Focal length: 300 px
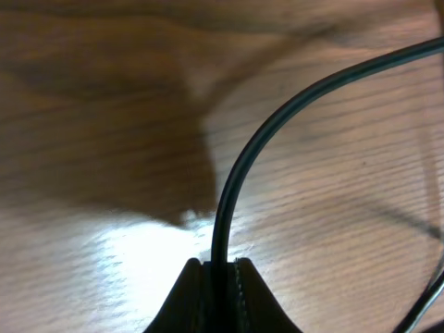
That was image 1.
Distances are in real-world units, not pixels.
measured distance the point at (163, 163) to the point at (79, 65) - 4 cm
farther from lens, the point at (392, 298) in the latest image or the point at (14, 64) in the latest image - The point at (392, 298) in the latest image
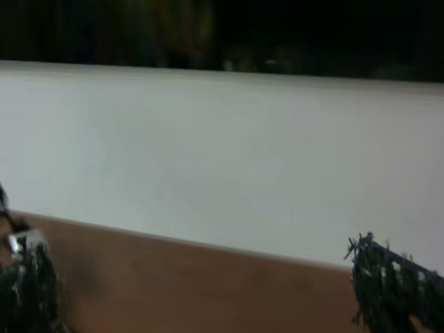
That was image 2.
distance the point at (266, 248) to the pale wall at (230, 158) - 22 cm
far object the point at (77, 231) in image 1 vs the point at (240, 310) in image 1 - The point at (77, 231) in image 1
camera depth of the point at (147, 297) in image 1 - 11 cm
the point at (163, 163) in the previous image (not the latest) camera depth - 10 cm
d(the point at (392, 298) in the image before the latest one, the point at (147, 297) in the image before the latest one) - 12 cm
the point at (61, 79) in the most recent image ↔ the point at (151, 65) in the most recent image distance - 20 cm
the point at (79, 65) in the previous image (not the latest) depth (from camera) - 8 cm
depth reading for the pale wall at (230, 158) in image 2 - 61 cm
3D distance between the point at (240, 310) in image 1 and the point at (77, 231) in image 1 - 6 cm
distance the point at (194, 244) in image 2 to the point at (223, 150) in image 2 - 23 cm
